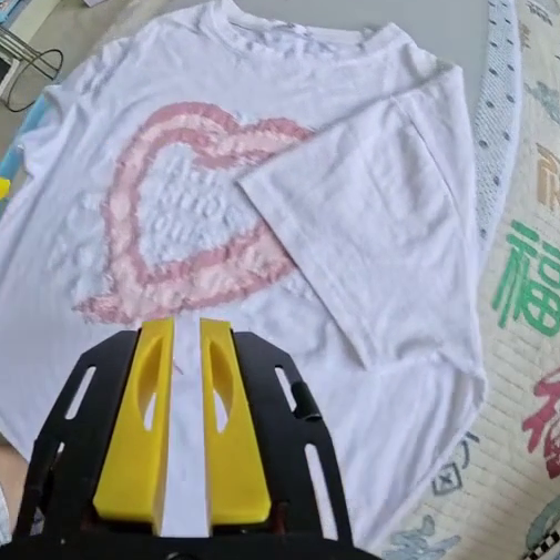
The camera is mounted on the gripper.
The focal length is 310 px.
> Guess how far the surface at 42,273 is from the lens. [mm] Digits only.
407
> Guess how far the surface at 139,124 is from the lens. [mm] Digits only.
428
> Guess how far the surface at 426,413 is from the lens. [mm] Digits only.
346
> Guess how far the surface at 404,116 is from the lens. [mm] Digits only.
392
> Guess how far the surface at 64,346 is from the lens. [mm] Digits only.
380
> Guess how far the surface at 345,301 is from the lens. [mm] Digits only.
360
